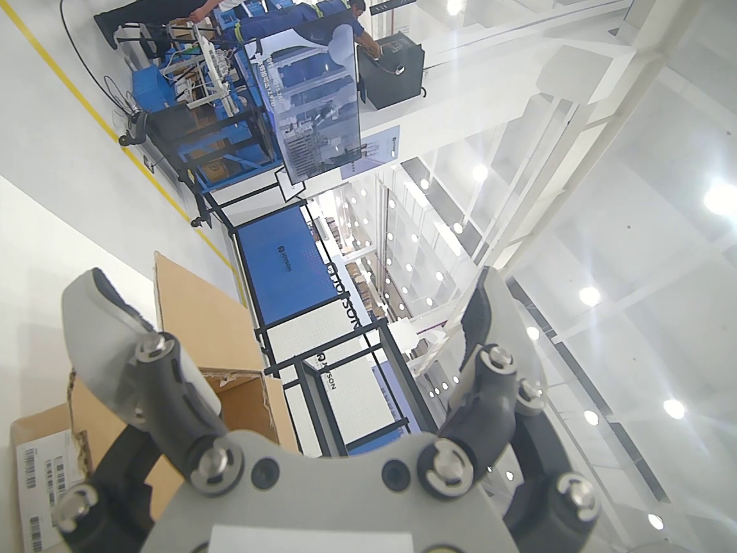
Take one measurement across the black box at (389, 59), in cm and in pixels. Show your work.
True size ≈ 71.0 cm
Edge pixels: (382, 38), (404, 99)
Size in pixels = √((404 − 382)² + (99 − 38)²) = 65 px
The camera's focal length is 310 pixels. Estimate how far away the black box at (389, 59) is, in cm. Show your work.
Depth = focal length × true size ÷ size in pixels = 310 × 71.0 ÷ 65 = 338.6 cm
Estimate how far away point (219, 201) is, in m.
3.727
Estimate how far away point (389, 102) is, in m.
3.784
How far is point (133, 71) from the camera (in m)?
2.833
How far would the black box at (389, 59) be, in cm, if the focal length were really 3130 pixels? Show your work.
Depth = focal length × true size ÷ size in pixels = 3130 × 71.0 ÷ 65 = 3418.9 cm
